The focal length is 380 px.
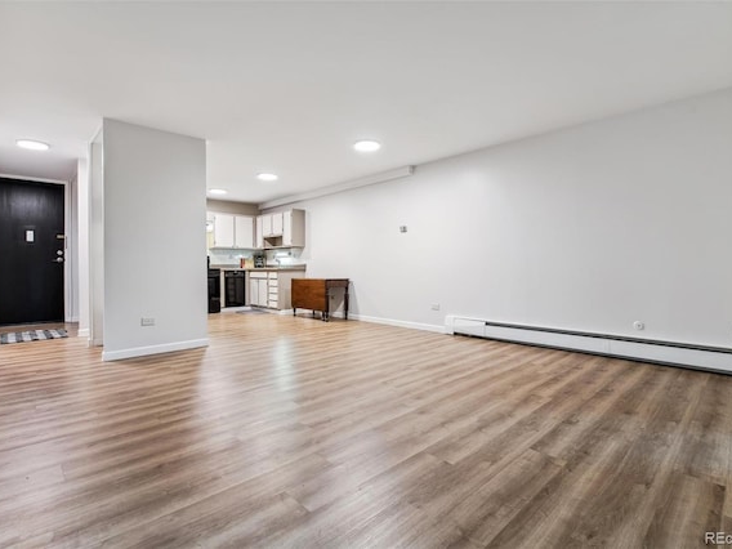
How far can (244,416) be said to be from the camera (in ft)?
7.88

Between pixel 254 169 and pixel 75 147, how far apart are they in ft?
7.24

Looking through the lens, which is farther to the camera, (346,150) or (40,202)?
(40,202)

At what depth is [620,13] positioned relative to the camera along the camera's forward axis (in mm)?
2266

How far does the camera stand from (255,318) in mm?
7117

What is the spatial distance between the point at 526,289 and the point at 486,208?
1181 millimetres

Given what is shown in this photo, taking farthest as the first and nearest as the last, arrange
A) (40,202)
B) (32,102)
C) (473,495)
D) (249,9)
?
(40,202)
(32,102)
(249,9)
(473,495)

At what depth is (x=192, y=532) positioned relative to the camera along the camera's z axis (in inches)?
52.5

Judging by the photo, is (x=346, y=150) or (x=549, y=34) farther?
(x=346, y=150)

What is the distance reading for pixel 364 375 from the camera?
10.8 feet

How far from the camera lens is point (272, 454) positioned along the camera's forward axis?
1.90 metres

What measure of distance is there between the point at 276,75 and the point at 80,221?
392 centimetres

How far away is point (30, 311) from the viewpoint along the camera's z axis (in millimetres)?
6368

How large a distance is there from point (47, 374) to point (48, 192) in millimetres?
4618

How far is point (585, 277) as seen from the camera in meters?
4.07

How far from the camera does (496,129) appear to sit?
13.8 ft

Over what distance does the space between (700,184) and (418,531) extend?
392 centimetres

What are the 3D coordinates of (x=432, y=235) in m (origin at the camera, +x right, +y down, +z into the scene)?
(0.99, -0.58, 5.59)

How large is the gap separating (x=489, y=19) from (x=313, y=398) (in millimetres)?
2741

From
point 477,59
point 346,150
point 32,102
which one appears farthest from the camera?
point 346,150

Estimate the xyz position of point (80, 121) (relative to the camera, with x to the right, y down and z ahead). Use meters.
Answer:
(-2.93, -1.57, 3.98)

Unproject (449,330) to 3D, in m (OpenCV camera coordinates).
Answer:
(1.18, 0.79, 5.32)

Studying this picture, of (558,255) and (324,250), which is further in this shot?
(324,250)
